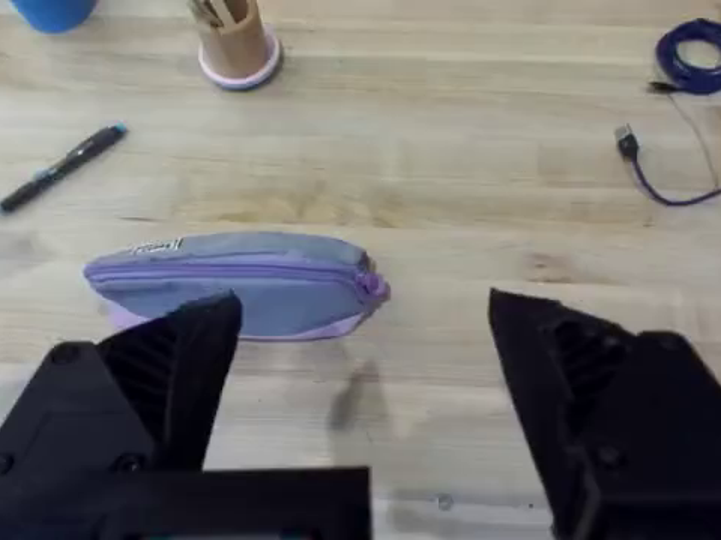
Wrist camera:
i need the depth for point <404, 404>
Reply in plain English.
Measured from the camera, point <404, 404> is 44.7 cm away.
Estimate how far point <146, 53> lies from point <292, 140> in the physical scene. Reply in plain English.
The 3D distance between point <292, 140> and point <146, 53> comes to 18.6 cm.
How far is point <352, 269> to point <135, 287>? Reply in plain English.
In the real scene, point <352, 269> and point <135, 287> are separated by 15.8 cm, point to point.
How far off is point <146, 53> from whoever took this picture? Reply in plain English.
Seen from the camera, point <146, 53> lies at a depth of 55.9 cm.
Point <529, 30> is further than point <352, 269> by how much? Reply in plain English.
The depth gap between point <352, 269> and the farther point <529, 30> is 15.1 cm.
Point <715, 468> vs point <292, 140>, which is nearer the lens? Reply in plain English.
Of point <292, 140> and point <715, 468>, the one nearer the lens is point <715, 468>.
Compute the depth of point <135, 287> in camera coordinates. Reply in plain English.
Along the camera's viewing axis, point <135, 287> is 40.0 cm out.
